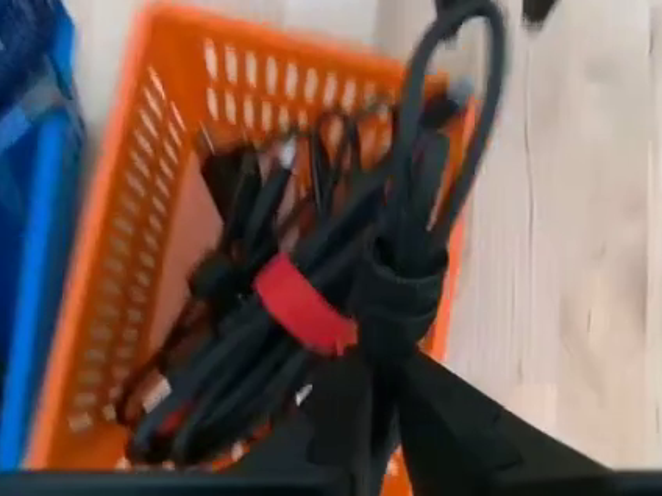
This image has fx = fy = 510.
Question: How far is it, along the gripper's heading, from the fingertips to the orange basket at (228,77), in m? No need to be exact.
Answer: 0.10

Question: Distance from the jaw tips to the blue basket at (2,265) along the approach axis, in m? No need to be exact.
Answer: 0.07

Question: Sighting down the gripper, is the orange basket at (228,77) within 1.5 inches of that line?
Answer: No.

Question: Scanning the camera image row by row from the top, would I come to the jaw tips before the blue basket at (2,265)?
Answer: No.

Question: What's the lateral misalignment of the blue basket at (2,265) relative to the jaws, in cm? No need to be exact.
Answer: left: 13

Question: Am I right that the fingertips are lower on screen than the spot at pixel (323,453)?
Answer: No.

